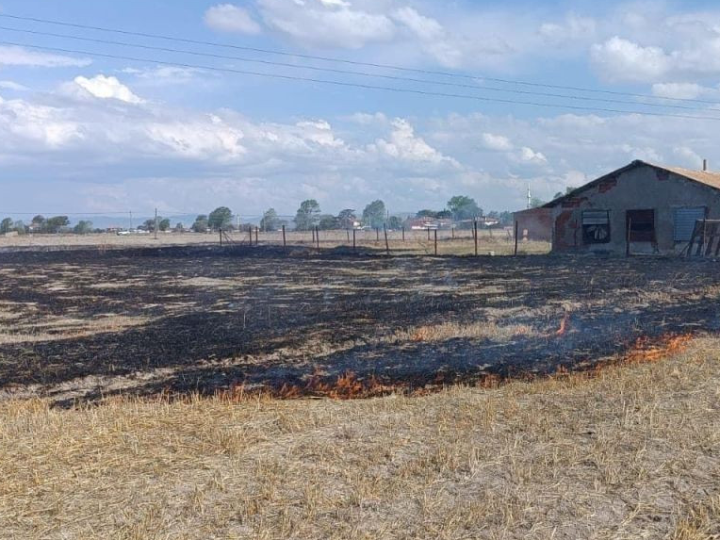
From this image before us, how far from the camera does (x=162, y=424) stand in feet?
24.0

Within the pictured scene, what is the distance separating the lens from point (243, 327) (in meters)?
15.4

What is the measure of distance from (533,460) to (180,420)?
3.60m

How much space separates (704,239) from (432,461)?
101 feet

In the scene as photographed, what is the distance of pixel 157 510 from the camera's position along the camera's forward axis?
16.4 ft

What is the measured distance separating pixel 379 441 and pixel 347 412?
1.26m

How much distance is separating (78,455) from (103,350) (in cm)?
742

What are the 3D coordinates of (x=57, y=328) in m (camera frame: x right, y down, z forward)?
(-6.37, 1.28, 16.59)

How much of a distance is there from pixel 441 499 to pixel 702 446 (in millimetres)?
2369

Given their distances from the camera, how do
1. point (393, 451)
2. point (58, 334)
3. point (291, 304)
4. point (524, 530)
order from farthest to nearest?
point (291, 304), point (58, 334), point (393, 451), point (524, 530)

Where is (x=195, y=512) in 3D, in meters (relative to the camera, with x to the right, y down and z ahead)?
(-1.07, 1.60, 4.95)

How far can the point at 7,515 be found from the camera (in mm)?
5102

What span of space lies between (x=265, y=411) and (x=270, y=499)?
2735mm

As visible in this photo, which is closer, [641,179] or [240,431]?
[240,431]

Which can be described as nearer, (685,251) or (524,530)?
(524,530)

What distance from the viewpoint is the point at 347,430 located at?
6.82 meters

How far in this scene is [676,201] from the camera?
3378 cm

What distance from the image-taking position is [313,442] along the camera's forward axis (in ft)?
21.2

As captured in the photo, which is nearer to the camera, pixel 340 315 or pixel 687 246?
pixel 340 315

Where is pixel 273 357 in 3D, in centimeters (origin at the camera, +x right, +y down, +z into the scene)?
(-137, 144, 1216)

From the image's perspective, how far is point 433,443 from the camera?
20.5 ft

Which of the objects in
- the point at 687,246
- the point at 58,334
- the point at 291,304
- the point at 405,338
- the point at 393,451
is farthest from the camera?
the point at 687,246

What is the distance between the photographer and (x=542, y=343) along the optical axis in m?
12.0
